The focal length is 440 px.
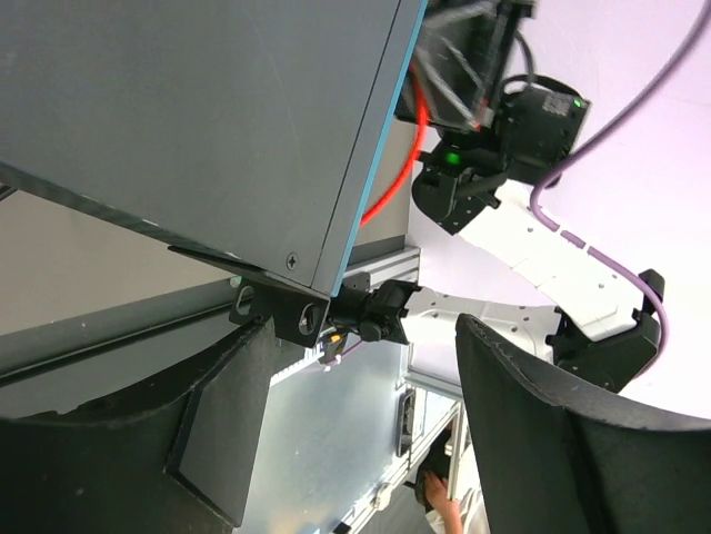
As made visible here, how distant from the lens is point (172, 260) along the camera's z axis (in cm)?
45.0

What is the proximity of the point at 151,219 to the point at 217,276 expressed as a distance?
1.418 ft

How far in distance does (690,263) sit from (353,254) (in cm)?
54.4

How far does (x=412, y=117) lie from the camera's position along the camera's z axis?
0.894ft

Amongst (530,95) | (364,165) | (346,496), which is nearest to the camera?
(364,165)

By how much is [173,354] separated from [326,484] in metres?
0.467

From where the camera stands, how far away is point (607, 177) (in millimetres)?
720

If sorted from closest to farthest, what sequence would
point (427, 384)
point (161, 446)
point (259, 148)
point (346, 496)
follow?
point (161, 446) → point (259, 148) → point (346, 496) → point (427, 384)

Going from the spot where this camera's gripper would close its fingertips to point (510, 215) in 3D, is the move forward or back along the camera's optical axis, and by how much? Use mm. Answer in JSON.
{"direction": "forward", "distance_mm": 249}

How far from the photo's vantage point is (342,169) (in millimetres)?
150

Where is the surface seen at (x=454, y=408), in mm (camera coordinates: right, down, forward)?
(294, 442, 1359)

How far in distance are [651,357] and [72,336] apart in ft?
1.725

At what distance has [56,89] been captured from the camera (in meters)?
0.071

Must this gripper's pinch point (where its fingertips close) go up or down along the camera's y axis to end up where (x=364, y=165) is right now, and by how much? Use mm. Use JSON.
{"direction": "up", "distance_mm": 57}

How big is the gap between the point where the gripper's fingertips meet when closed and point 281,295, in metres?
0.037

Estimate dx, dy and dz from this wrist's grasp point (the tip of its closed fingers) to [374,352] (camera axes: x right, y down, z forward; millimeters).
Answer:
(26, 147, 710)

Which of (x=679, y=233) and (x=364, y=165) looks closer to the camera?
(x=364, y=165)

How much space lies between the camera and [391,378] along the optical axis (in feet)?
3.114

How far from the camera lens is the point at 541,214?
0.400m

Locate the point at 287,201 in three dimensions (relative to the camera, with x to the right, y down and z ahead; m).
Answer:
(-0.022, -0.019, 0.128)

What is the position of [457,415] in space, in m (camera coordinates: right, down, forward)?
(0.303, 0.466, 1.368)

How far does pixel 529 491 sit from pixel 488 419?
0.091 ft

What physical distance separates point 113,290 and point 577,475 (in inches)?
16.92

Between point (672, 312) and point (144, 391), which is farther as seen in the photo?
point (672, 312)

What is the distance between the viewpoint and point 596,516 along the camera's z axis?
2.53 inches

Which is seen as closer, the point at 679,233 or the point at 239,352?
the point at 239,352

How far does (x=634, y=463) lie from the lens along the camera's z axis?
51 millimetres
